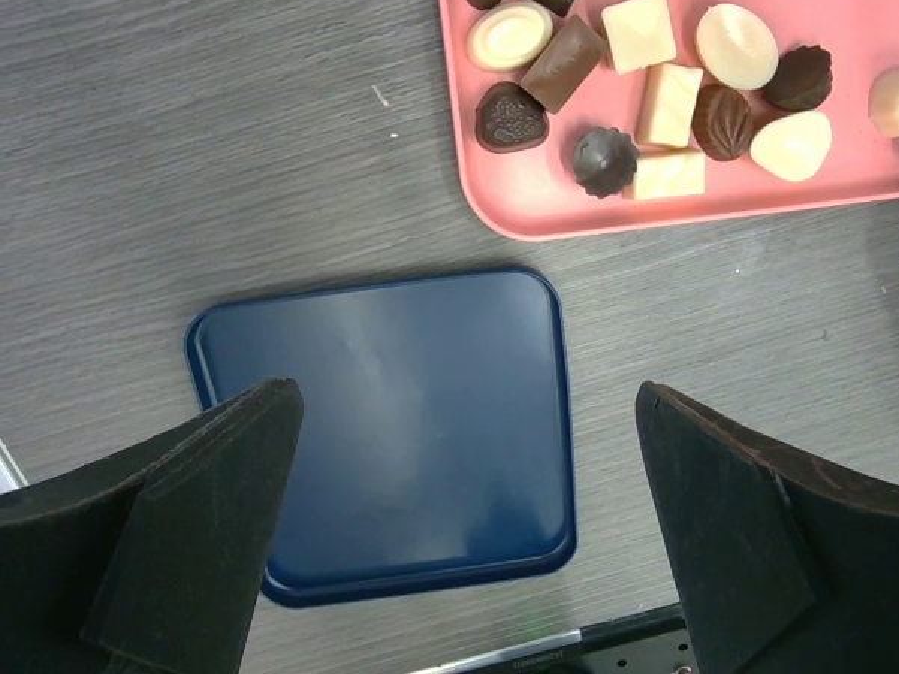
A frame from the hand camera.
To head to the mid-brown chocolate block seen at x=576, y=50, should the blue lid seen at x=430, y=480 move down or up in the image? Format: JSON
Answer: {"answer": "up"}
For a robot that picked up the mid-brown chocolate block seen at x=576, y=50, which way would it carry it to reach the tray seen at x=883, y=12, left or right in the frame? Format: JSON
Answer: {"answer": "right"}
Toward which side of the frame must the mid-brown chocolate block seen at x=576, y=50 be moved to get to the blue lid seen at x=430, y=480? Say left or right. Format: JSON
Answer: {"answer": "left"}
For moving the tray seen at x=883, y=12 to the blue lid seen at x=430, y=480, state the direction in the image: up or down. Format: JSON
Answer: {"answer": "down"}
